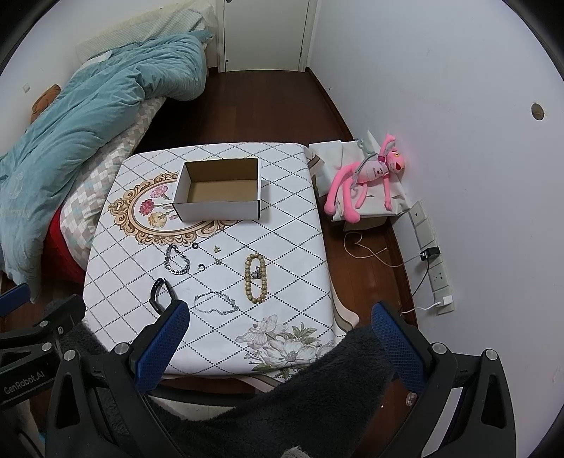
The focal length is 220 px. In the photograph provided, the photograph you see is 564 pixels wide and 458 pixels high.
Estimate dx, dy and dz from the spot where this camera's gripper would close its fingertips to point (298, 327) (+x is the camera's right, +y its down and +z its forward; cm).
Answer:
(3.3, 12.6, 24.9)

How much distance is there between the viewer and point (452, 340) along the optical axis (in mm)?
526

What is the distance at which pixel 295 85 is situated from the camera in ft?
5.455

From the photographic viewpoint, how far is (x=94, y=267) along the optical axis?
378mm

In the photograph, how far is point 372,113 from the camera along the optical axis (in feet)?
3.036

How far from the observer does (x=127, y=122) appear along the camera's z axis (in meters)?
0.553

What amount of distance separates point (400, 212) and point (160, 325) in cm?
96.2

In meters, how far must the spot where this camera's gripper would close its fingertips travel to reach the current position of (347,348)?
0.279

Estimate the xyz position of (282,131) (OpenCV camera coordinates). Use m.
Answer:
(0.012, -0.701, 1.290)

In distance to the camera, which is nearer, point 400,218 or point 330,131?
point 400,218

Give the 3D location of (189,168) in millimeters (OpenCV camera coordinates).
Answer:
(-213, -167, 459)

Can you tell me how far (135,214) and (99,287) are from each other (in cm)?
20.1

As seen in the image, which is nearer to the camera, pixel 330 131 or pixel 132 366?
pixel 132 366

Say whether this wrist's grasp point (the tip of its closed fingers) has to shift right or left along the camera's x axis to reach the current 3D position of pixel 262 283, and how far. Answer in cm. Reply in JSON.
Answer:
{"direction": "left", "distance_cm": 3.4}

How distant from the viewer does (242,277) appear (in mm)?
412

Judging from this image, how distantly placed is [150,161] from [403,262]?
3.415ft

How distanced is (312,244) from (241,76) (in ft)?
6.939

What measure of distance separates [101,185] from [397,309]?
1220 mm

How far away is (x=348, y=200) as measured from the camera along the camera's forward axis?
783 mm

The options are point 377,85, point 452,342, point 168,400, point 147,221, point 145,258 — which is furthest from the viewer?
point 377,85

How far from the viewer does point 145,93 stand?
62.6 cm

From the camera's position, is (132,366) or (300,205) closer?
(132,366)

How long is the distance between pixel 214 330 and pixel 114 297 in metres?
0.243

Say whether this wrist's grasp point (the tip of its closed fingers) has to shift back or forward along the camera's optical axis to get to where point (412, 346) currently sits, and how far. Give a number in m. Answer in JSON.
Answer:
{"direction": "back", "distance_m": 0.062}

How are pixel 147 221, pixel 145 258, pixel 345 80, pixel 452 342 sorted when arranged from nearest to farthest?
pixel 145 258 → pixel 147 221 → pixel 452 342 → pixel 345 80

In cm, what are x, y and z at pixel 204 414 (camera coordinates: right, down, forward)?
(-14.5, 33.6, 29.7)

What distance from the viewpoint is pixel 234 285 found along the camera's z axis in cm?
40.3
